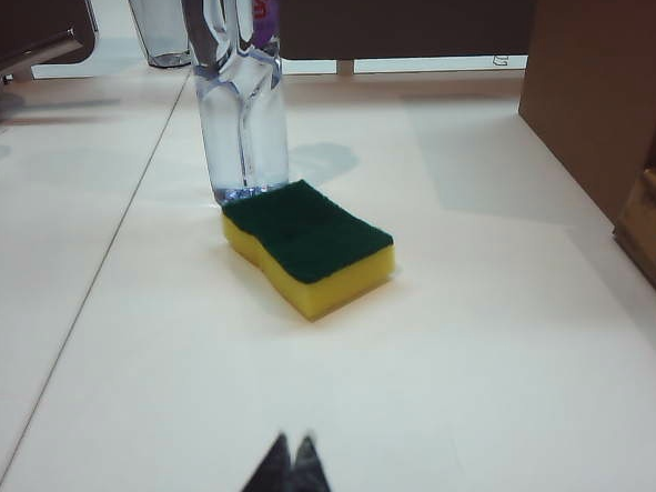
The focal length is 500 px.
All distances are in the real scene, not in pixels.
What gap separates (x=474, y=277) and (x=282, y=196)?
0.471 feet

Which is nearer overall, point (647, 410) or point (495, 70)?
point (647, 410)

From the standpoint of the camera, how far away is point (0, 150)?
0.49m

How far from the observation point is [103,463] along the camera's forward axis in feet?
0.75

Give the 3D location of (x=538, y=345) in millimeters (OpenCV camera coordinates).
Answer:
(118, 56, 279)

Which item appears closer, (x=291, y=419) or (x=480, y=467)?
(x=480, y=467)

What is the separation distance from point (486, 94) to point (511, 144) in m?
0.14

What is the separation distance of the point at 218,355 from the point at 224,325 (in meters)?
0.02

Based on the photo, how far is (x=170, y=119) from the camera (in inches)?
21.66

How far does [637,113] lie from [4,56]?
57.1 centimetres

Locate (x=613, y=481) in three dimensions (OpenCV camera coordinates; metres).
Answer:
(0.124, 0.103, 0.215)

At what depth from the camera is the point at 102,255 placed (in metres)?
0.35

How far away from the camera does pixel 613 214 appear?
0.38 m

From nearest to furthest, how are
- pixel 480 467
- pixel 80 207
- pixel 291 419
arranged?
pixel 480 467, pixel 291 419, pixel 80 207

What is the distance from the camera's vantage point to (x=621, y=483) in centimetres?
21.5

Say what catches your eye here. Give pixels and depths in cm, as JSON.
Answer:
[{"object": "metal rod", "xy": [33, 53], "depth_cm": 51.7}, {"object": "bottle", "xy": [241, 119], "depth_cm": 35.9}]

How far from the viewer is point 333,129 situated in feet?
1.73

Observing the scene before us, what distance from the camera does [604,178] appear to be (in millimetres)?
387
